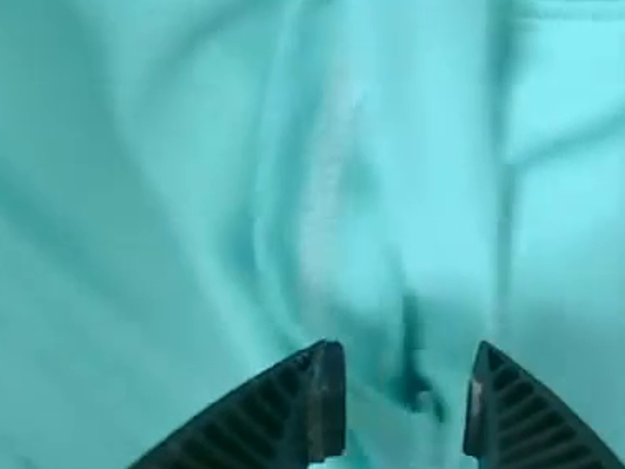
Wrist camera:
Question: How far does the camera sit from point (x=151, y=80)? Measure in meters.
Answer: The camera is 0.150 meters from point (x=151, y=80).

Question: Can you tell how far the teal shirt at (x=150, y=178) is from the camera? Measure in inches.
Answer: 6.1 inches, roughly.

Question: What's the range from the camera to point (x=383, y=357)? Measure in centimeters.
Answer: It's about 15.1 centimeters away.

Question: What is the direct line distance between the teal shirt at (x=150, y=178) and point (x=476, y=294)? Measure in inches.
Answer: Looks like 2.7 inches.

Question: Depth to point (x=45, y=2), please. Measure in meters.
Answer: Roughly 0.150 meters from the viewpoint.

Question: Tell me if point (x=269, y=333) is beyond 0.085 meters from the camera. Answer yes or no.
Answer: Yes.

